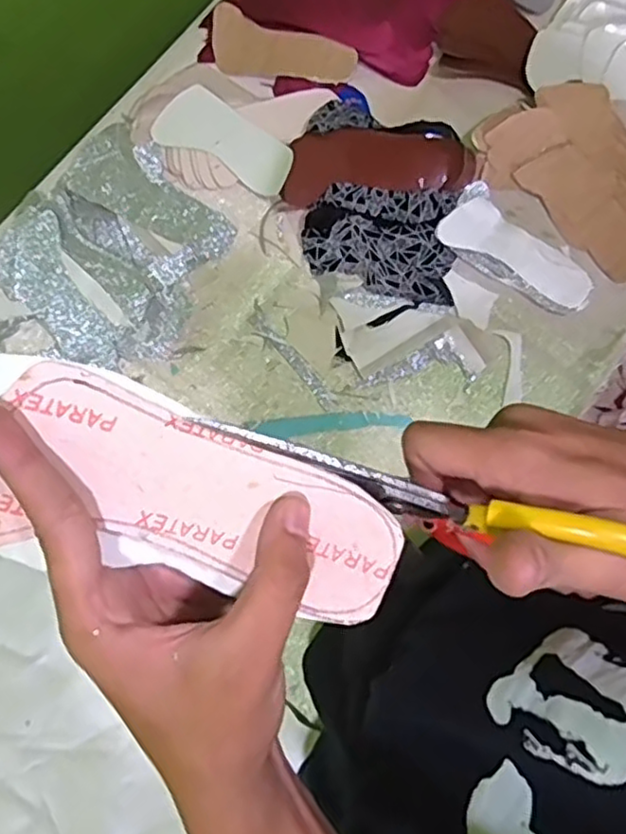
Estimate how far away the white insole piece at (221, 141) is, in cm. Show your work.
Endpoints: (164, 108), (289, 172)
Physical size ≈ 15.0 cm
Size in pixels = √((289 − 164)² + (172 − 108)²) = 140 px
Focal length ≈ 680 px
Distance = focal length × physical size / size in pixels = 680 × 15.0 / 140 = 72.9 cm
